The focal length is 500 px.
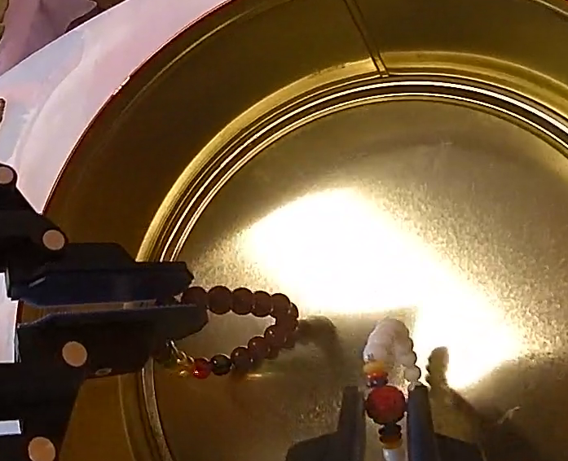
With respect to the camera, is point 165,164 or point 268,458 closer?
point 268,458

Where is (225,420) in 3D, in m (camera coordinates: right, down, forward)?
(-0.030, 0.088, 0.223)

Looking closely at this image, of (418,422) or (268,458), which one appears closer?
(418,422)

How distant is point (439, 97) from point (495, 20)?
5.5 centimetres

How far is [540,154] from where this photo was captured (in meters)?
0.188

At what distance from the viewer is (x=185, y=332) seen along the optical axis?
6.16 inches

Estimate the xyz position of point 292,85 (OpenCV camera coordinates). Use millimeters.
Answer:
(2, -71, 238)

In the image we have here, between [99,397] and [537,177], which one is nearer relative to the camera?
[537,177]

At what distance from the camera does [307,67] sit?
0.229 metres

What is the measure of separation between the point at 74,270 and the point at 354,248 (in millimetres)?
123

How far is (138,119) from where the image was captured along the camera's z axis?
0.215 m

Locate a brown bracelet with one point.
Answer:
(254,333)

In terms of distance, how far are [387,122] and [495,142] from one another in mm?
52

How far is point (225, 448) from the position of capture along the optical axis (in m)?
0.220

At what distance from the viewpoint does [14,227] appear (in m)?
0.131

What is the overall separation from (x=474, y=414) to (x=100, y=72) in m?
0.349

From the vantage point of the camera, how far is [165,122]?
0.741 feet

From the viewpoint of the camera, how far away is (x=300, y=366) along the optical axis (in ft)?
0.701
